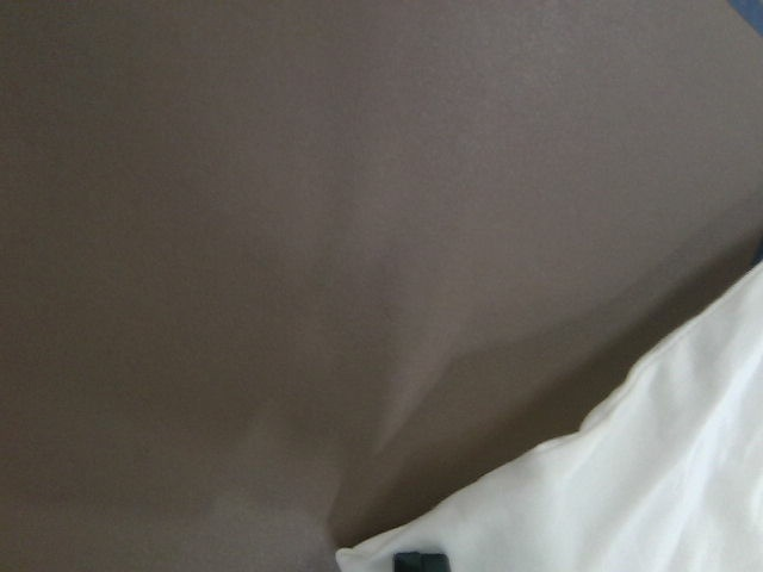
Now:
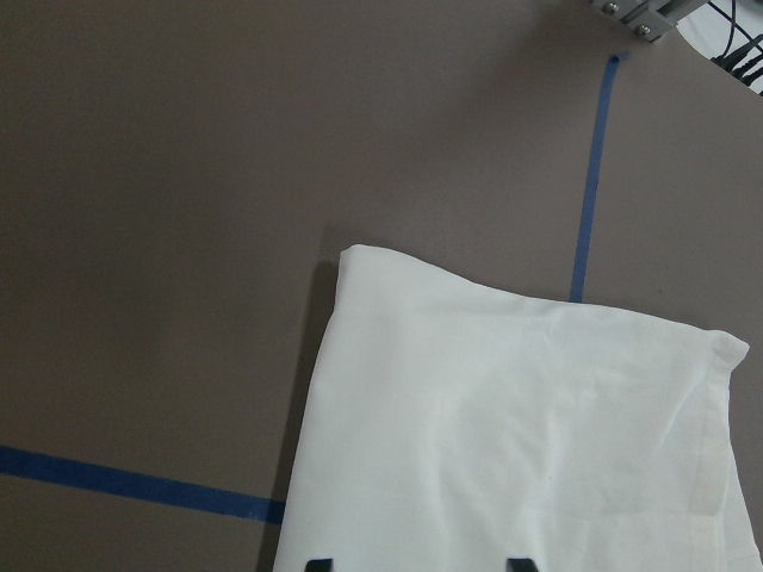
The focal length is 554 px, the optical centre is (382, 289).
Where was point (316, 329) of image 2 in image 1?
out of view
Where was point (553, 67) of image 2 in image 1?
out of view
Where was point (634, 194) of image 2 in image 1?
out of view
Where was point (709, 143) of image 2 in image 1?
out of view
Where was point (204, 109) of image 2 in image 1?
out of view
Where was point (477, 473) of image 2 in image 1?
out of view
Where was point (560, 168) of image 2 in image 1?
out of view
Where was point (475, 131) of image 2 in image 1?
out of view
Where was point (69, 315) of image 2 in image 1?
out of view
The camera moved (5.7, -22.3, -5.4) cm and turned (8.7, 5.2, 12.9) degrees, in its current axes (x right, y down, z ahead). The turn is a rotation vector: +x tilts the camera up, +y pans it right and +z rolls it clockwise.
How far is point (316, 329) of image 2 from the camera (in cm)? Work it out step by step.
Match in image 1: out of view, so can't triangulate
Estimated depth ≈ 27.8 cm
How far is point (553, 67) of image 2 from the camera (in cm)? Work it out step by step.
Match in image 1: out of view, so can't triangulate
Estimated depth ≈ 37.8 cm
